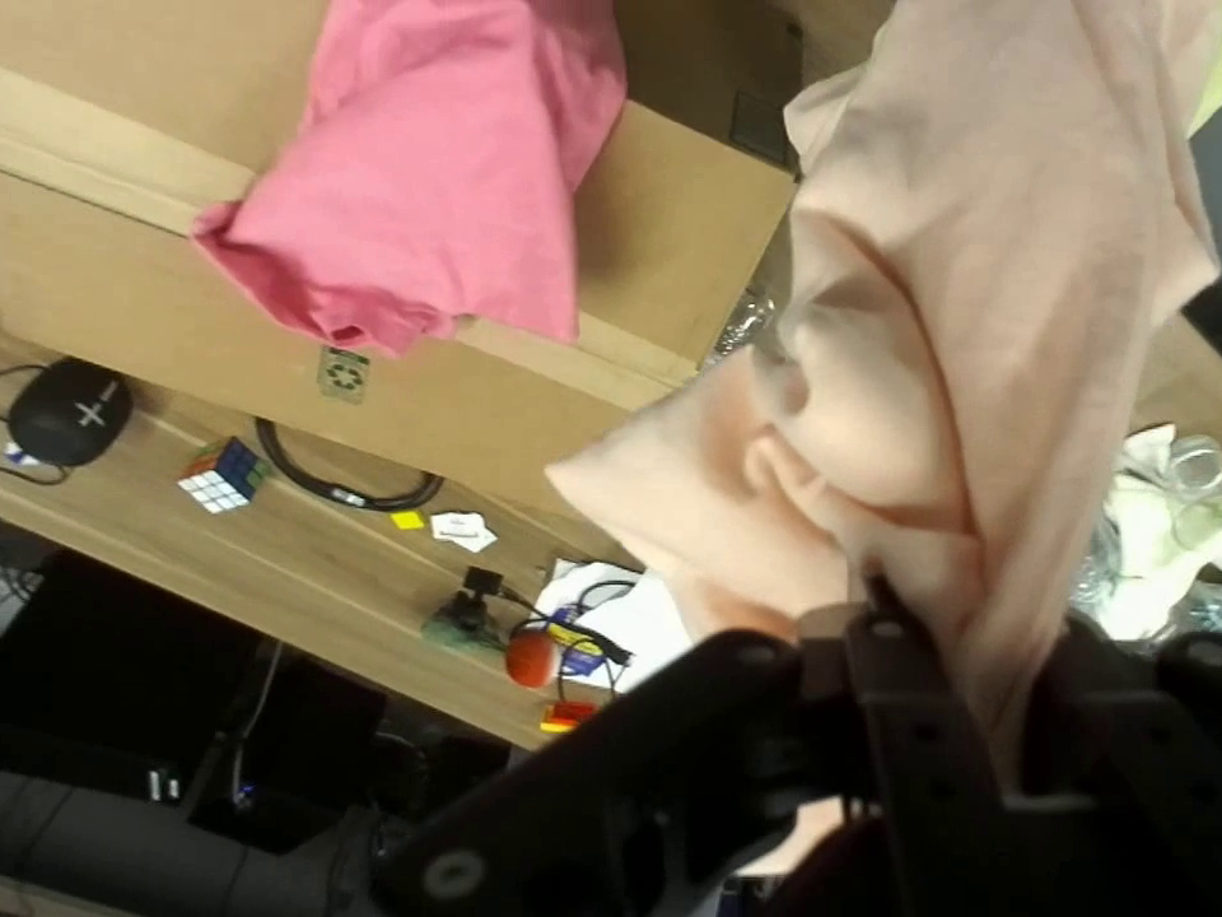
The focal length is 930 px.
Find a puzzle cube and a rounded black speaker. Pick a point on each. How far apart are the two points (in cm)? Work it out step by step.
Puzzle cube: at (224, 475), depth ~ 107.4 cm
Rounded black speaker: at (49, 414), depth ~ 97.2 cm
Difference across the image ~ 14.1 cm
Depth difference = 107.4 - 97.2 = 10.2 cm
Straight-line distance = sqrt(difference across the image**2 + depth difference**2) = sqrt(14.1**2 + 10.2**2) = 17.4 cm
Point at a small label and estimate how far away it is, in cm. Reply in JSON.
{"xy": [344, 373], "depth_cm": 67.7}
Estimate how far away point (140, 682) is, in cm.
225.6
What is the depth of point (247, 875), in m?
3.045
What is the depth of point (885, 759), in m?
0.093
